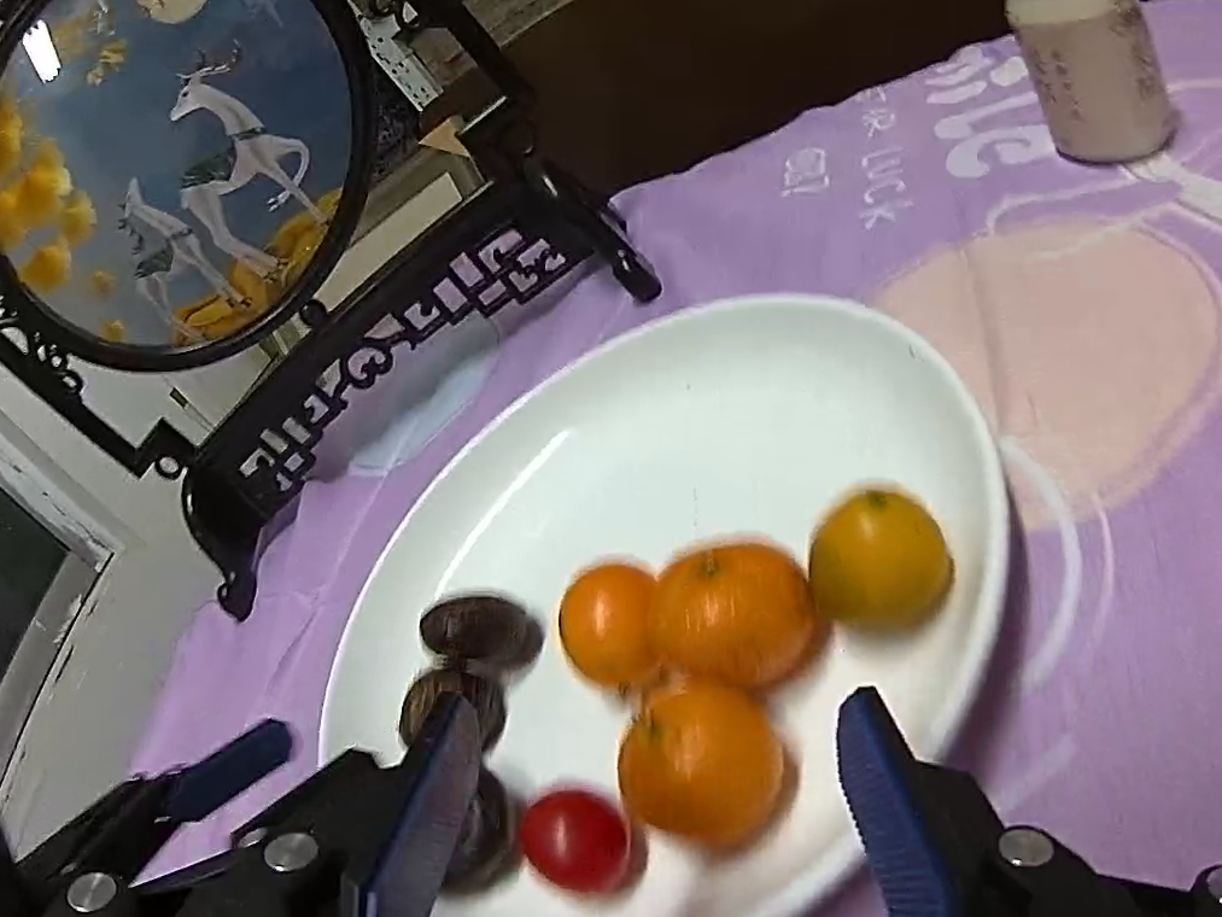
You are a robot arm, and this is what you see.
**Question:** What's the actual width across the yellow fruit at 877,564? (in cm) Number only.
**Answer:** 3.6

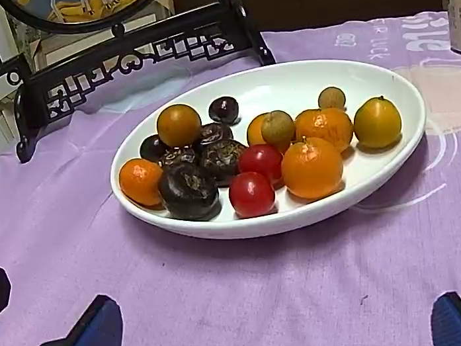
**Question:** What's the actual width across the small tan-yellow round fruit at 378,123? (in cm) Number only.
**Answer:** 3.5

